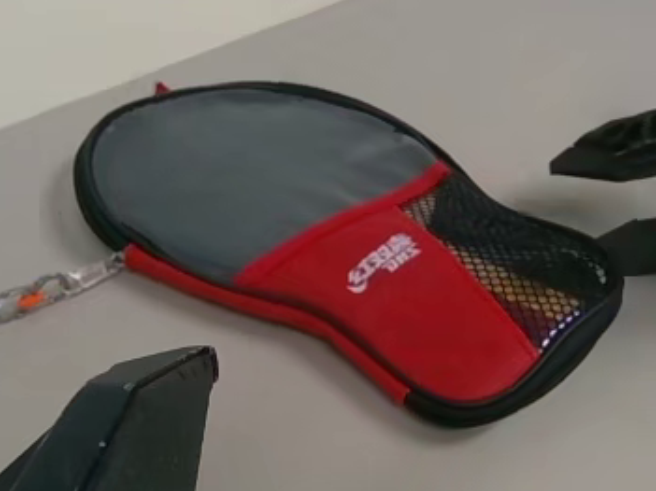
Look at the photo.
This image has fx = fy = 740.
Query: Can you tell how far point (68, 215) is from the camera, in centimeters? No need to be exact. Format: JSON
Result: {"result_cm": 39}
Query: Depth-wise, which is further back, point (307, 376) or point (142, 364)? Format: JSON
Result: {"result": "point (307, 376)"}
Query: Can you tell how far point (348, 226) is from the camera, in centimeters? No need to be exact. Format: JSON
Result: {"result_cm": 35}
Query: Estimate the distance between the camera and point (30, 305). Give it in centimeters. No need to be exact. Format: JSON
Result: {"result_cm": 33}
Query: Okay, point (380, 314) versus point (111, 140): which one's closer to the camera? Format: JSON
Result: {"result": "point (380, 314)"}
